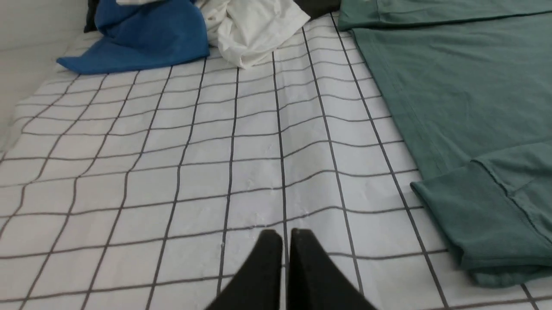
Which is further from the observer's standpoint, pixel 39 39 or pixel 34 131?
pixel 39 39

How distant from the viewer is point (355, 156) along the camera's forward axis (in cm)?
34.4

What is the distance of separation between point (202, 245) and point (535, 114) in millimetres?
318

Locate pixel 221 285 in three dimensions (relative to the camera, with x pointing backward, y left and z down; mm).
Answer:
(-268, 39, 87)

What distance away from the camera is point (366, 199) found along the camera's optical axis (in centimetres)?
30.6

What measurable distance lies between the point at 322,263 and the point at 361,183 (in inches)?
9.16

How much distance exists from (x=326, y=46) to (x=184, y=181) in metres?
0.27

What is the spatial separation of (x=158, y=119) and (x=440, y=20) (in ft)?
1.28

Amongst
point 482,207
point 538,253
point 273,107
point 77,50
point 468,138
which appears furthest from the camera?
point 77,50

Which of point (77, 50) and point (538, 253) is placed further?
point (77, 50)

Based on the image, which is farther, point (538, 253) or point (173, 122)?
point (173, 122)

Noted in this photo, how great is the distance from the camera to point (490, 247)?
9.77 inches

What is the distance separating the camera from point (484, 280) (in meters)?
0.24

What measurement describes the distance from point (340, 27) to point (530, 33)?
0.23 metres

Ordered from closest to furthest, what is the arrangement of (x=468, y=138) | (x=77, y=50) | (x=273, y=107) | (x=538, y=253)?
(x=538, y=253) → (x=468, y=138) → (x=273, y=107) → (x=77, y=50)

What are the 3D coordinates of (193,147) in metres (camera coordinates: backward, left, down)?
(-0.394, 0.086, -0.013)

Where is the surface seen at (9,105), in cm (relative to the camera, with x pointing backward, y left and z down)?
(-55.1, 37.9, -7.7)

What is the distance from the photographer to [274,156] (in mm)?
365

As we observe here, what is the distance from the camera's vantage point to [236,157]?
0.37 m

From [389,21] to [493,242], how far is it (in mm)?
376

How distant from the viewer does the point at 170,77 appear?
52.4 centimetres

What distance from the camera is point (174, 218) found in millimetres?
323

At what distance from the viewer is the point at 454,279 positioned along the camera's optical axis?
24.7 cm
